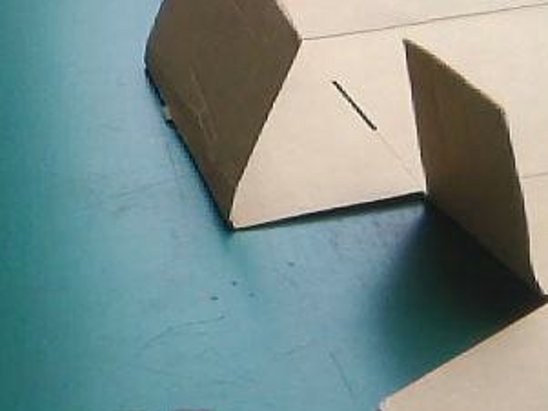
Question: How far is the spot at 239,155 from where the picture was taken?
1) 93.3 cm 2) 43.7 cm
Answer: 2)

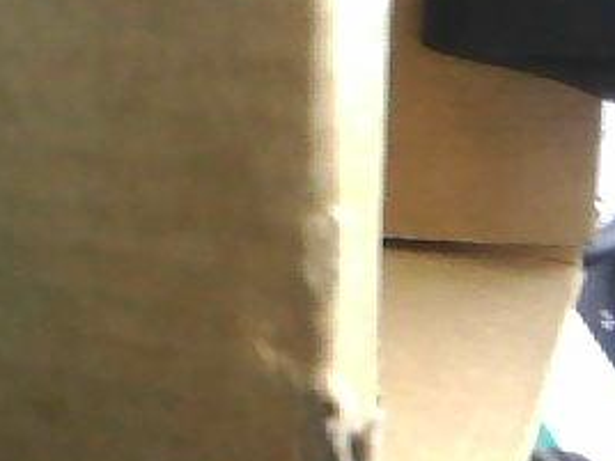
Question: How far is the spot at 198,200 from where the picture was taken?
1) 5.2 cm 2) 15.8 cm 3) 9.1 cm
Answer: 3)

